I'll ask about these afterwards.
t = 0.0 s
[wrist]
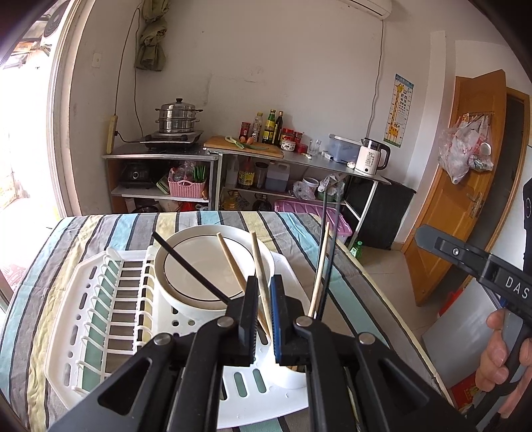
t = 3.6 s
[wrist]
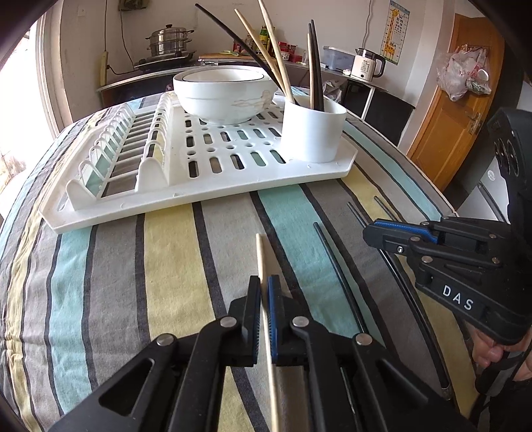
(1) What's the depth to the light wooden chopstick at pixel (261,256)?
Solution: 142 mm
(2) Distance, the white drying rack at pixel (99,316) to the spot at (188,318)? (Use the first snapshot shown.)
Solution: 135 mm
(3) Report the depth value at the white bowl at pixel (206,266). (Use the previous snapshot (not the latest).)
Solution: 273 mm
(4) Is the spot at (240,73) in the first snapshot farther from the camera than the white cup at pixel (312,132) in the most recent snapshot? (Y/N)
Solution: Y
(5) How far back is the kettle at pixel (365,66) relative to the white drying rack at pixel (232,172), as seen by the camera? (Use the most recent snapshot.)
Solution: 663 mm
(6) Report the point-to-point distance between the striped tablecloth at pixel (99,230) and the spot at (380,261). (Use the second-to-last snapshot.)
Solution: 1982 mm
